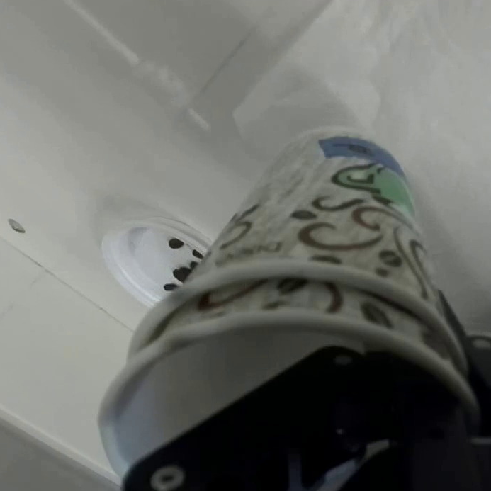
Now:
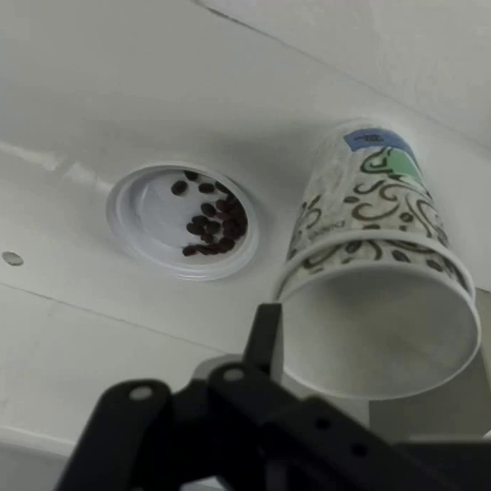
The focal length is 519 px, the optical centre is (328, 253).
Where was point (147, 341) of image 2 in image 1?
[112, 331]
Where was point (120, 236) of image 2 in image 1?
[113, 255]
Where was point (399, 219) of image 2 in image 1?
moved
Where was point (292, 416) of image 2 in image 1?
on the gripper
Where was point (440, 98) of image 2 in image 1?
hidden
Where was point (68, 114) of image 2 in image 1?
[96, 153]
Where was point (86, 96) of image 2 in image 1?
[115, 148]
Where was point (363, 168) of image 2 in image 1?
moved
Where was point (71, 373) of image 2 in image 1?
[33, 345]
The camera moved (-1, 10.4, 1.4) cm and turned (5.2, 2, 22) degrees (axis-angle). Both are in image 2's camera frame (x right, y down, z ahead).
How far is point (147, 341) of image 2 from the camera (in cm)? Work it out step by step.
In image 1: (112, 331)
Lens distortion: small
Without the rotation = (112, 331) rotated by (-5.2, -2, -22) degrees = (141, 463)
Parallax in y = 463 - 341 = 122 px
Pixels from centre = 463 - 253 = 210 px
Depth = (focal length * move down - pixels from centre * move ahead) / parallax = (519 * 10.4 - 210 * 1.4) / 122 = (5397.6 - 294) / 122 = 5103.6 / 122 = 41.8 cm
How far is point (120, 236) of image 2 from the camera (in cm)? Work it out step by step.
In image 1: (113, 255)
Lens distortion: small
Without the rotation = (113, 255) rotated by (-5.2, -2, -22) degrees = (115, 388)
Parallax in y = 388 - 236 = 152 px
Pixels from centre = 388 - 253 = 135 px
Depth = (focal length * move down - pixels from centre * move ahead) / parallax = (519 * 10.4 - 135 * 1.4) / 152 = (5397.6 - 189) / 152 = 5208.6 / 152 = 34.3 cm
